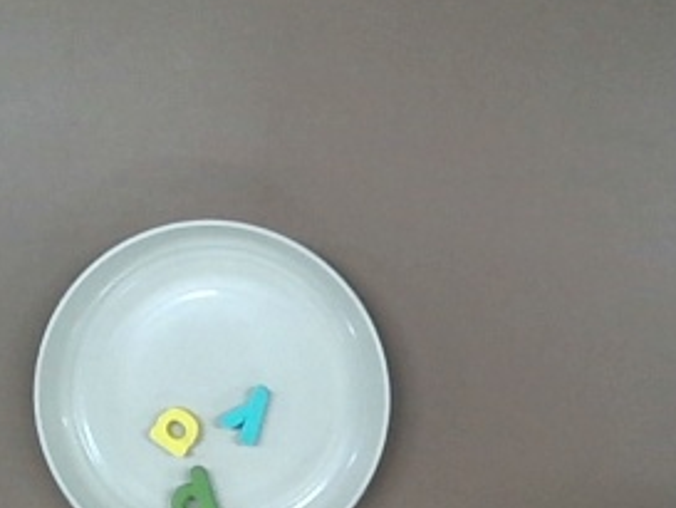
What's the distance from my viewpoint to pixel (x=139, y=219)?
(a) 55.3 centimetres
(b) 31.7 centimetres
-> a
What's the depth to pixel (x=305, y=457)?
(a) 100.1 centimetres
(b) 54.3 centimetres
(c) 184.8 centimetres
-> b
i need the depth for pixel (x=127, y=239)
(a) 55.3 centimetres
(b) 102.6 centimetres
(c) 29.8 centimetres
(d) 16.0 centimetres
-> a
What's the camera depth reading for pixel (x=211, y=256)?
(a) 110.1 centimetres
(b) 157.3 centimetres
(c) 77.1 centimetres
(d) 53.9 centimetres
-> d
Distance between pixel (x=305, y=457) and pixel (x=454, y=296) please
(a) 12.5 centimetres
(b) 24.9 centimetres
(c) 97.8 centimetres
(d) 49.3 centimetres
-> a
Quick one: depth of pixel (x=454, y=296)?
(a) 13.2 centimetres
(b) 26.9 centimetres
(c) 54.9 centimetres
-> c
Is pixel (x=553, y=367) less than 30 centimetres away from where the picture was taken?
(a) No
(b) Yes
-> a
